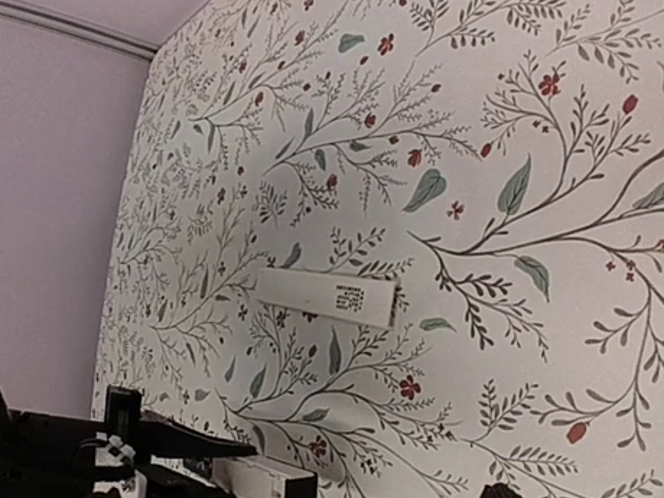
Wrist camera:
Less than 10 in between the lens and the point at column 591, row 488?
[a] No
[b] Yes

b

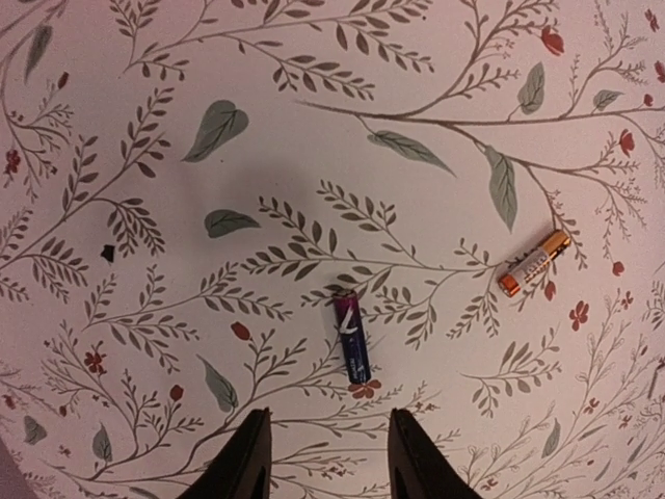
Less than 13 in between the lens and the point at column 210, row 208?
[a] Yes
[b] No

a

